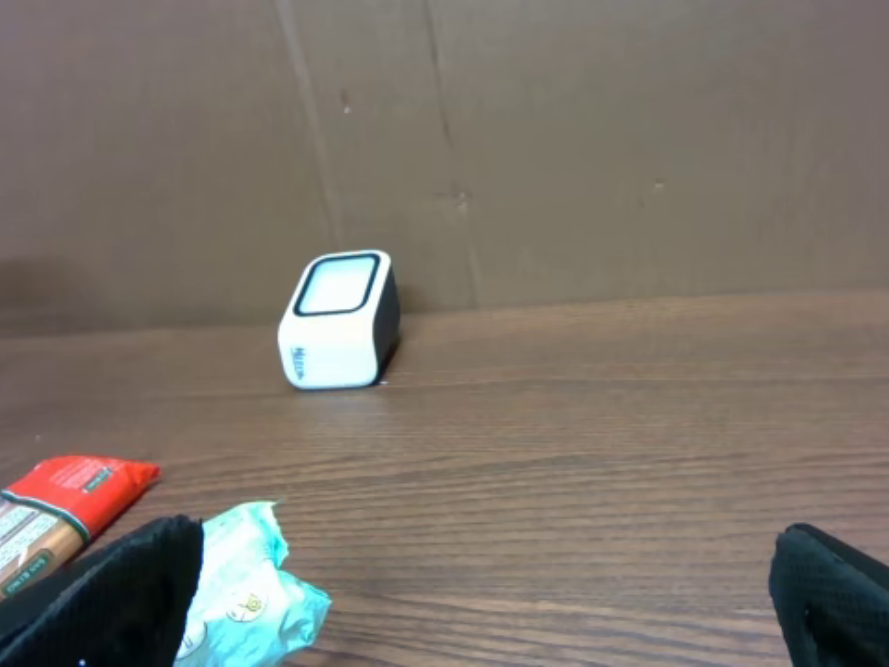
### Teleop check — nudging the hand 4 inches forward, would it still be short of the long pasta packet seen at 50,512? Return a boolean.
True

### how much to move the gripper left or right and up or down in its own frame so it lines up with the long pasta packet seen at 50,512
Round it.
Left by 0.28 meters / down by 0.19 meters.

